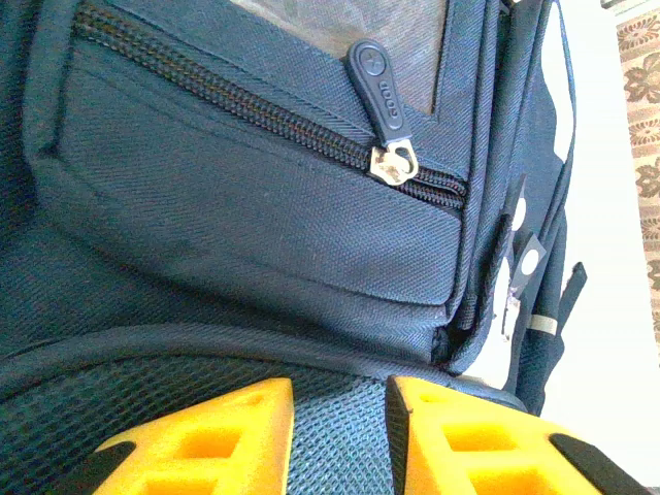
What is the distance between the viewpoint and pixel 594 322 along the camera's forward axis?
44.8cm

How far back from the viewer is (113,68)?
9.0 centimetres

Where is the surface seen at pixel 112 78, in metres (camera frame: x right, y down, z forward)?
(-0.050, -0.038, 0.090)

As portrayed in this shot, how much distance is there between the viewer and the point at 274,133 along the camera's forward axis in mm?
108

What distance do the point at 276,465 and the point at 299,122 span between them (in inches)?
3.30

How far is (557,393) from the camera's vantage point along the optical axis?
38.8cm

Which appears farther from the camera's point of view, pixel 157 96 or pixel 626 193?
pixel 626 193

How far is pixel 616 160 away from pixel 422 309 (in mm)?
525

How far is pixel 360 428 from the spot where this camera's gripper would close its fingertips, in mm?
25

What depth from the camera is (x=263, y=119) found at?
10.6 centimetres

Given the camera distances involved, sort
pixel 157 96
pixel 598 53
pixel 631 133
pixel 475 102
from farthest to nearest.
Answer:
pixel 631 133
pixel 598 53
pixel 475 102
pixel 157 96

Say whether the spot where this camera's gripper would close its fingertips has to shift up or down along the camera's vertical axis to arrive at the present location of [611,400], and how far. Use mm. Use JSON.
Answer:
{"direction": "down", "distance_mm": 143}

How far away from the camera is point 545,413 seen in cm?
37.3

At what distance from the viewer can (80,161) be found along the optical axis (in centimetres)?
8.8

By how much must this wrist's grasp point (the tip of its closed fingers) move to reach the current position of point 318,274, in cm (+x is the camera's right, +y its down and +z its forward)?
(-0.6, -2.7, 2.1)

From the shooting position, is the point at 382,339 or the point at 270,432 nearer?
the point at 270,432

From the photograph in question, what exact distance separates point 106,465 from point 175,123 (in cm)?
7.2

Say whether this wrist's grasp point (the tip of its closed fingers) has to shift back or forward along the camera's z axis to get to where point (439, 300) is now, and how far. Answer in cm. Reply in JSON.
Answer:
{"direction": "forward", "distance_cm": 4.0}

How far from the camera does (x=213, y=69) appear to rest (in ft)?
0.325

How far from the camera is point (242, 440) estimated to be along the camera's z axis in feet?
0.209

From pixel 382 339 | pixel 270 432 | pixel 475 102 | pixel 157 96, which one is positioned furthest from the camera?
pixel 475 102

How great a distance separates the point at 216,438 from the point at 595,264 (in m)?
0.503

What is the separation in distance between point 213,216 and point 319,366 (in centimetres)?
4.8

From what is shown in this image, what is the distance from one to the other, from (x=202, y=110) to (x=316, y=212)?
0.130 ft

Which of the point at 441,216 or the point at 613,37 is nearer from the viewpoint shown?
the point at 441,216

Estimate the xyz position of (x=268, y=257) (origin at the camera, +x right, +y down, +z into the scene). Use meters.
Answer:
(-0.017, 0.002, 0.108)

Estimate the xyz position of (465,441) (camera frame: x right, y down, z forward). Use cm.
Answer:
(2.4, 3.5, 7.2)
